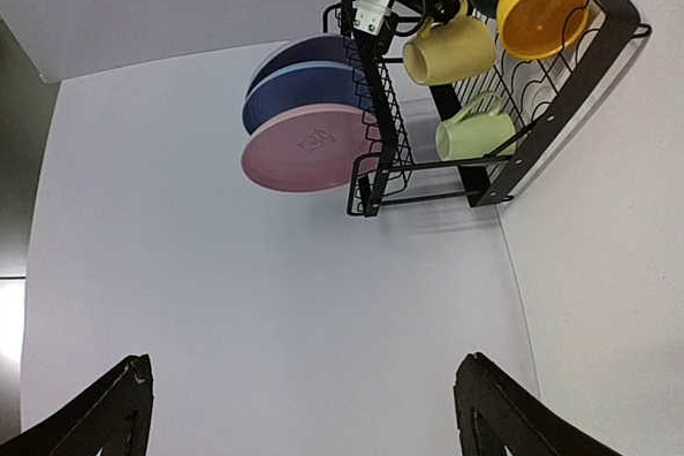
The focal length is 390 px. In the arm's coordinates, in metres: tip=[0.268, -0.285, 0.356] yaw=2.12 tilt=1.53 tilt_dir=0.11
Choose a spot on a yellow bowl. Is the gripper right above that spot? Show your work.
Yellow bowl: at (541, 9)
Spot straight below the gripper: right of the picture
Error right in the picture ~ -0.211 m
Error up in the picture ~ -0.245 m
Picture right, in the arm's axes = (cos(yaw), sin(yaw)) = (cos(2.12), sin(2.12)) = (-0.522, 0.853)
Picture up, in the arm's axes = (-sin(yaw), cos(yaw)) = (-0.853, -0.522)
Move = error right * picture right + error up * picture up = -0.211 * (-0.522, 0.853) + (-0.245) * (-0.853, -0.522) = (0.319, -0.052) m
New position = tip + move = (0.268, -0.285) + (0.319, -0.052) = (0.587, -0.337) m
Distance to move = sqrt(0.319**2 + (-0.052)**2) = 0.323 m
Lined up (within 0.02 m)? 0.323 >= 0.02, so no
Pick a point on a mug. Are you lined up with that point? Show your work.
Mug: at (447, 54)
Spot straight below the gripper: right of the picture
Error right in the picture ~ -0.187 m
Error up in the picture ~ -0.337 m
Picture right, in the arm's axes = (cos(yaw), sin(yaw)) = (cos(2.12), sin(2.12)) = (-0.522, 0.853)
Picture up, in the arm's axes = (-sin(yaw), cos(yaw)) = (-0.853, -0.522)
Move = error right * picture right + error up * picture up = -0.187 * (-0.522, 0.853) + (-0.337) * (-0.853, -0.522) = (0.385, 0.016) m
New position = tip + move = (0.268, -0.285) + (0.385, 0.016) = (0.653, -0.269) m
Distance to move = sqrt(0.385**2 + 0.016**2) = 0.385 m
Lined up (within 0.02 m)? 0.385 >= 0.02, so no
